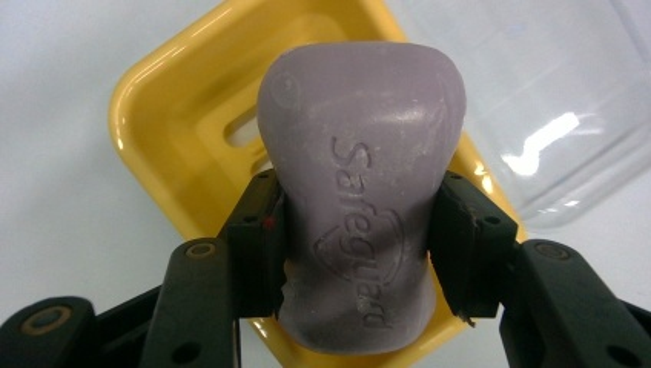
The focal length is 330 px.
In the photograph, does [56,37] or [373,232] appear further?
[56,37]

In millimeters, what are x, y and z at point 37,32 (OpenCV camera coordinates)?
(-110, -58, 127)

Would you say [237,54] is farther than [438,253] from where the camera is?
Yes

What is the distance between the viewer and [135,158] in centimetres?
9.8

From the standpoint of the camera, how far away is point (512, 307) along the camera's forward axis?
71 mm

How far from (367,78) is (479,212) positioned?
39 millimetres

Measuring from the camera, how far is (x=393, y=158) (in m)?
0.075

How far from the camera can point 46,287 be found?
0.453ft

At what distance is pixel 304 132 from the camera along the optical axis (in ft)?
0.244

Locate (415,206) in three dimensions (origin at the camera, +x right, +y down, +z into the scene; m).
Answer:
(0.022, 0.005, 0.081)

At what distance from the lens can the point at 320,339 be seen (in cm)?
9.0

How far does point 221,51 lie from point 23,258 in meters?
0.121

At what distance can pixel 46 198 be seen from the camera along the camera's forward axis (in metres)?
0.134

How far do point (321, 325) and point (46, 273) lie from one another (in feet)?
0.409

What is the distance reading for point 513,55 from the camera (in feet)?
0.450

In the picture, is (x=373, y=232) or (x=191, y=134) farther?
(x=191, y=134)

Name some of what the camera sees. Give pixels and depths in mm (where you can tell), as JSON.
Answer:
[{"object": "yellow soap dish", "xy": [165, 121], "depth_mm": 113}, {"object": "clear plastic lid", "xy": [553, 108]}]
